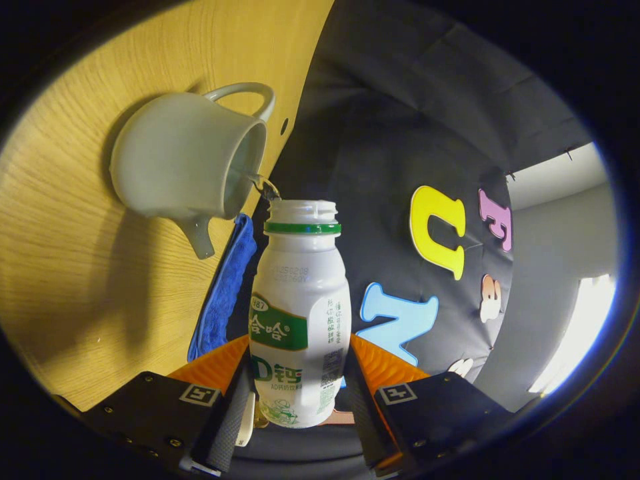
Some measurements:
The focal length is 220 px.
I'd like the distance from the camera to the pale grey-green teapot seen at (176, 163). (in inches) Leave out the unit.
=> 2.5
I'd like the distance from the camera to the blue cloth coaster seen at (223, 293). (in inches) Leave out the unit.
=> 13.8
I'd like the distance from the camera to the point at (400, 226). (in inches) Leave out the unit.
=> 25.3
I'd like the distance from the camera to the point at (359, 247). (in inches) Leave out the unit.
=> 23.1
